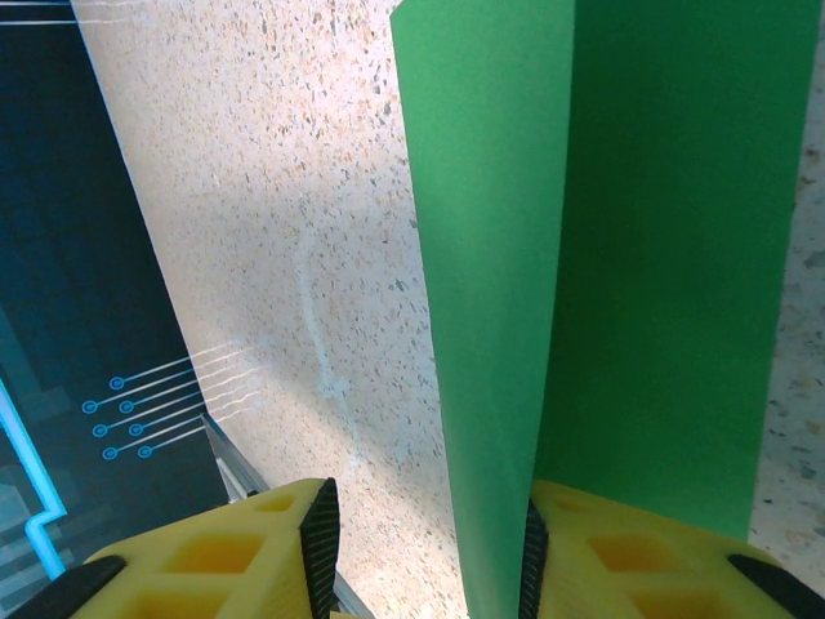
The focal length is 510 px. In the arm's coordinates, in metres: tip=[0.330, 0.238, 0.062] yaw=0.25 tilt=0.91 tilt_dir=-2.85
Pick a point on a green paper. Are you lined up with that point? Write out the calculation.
Green paper: pixel (691, 89)
Going straight down, the gripper lands at: (557, 416)
Gap right in the image ~ 0.010 m
Gap up in the image ~ 0.068 m
Image right, in the arm's axes = (cos(yaw), sin(yaw)) = (cos(0.25), sin(0.25)) = (0.969, 0.247)
Image up, in the arm's axes = (-sin(yaw), cos(yaw)) = (-0.247, 0.969)
Move = gap right * image right + gap up * image up = 0.010 * (0.969, 0.247) + 0.068 * (-0.247, 0.969) = (-0.007, 0.068) m
New position = tip + move = (0.330, 0.238) + (-0.007, 0.068) = (0.323, 0.306) m
Length of the move = sqrt((-0.007)**2 + 0.068**2) = 0.068 m
Lined up (within 0.02 m)? 0.068 >= 0.02, so no
